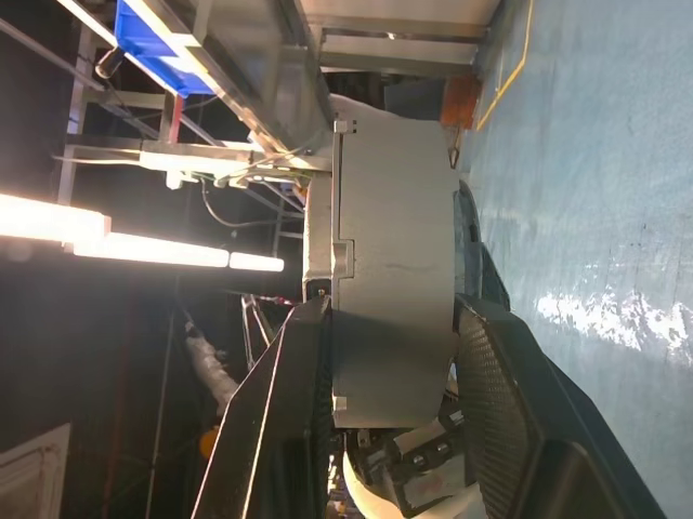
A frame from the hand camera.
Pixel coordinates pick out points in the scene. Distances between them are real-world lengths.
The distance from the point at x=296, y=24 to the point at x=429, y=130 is 79.6 centimeters.
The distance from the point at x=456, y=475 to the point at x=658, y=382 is 17.5 centimeters.
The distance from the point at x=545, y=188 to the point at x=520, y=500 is 47.1 centimeters.
